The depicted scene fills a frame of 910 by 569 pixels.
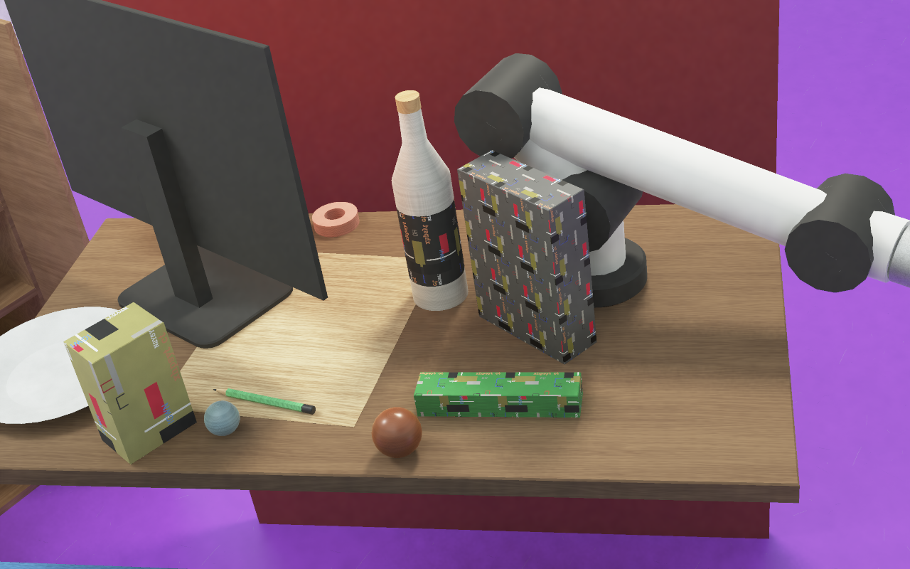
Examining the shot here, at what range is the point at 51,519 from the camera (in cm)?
276.1

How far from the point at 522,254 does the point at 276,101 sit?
344 mm

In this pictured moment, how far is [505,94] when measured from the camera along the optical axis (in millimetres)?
1516

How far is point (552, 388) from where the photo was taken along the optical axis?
144.7 centimetres

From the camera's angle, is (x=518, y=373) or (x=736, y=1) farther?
(x=736, y=1)

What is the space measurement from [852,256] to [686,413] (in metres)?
0.260

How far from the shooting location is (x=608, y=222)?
153.5 centimetres

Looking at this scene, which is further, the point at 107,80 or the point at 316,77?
the point at 316,77

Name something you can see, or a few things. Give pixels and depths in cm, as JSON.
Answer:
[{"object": "monitor", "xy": [178, 156], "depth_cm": 159.7}]

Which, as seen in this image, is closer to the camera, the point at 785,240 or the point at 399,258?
the point at 785,240

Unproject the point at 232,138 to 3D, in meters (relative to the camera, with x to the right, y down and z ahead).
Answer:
(-0.267, -0.175, 1.486)

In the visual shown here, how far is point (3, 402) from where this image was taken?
1.608 meters

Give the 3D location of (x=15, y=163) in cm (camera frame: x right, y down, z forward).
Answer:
(-87.3, -24.0, 246.2)

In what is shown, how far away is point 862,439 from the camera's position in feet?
8.643

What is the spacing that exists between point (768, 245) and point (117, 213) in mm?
2641

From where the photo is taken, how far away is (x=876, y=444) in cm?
261.5

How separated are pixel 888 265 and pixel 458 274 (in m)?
0.542

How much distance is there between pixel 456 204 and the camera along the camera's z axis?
2.103 m
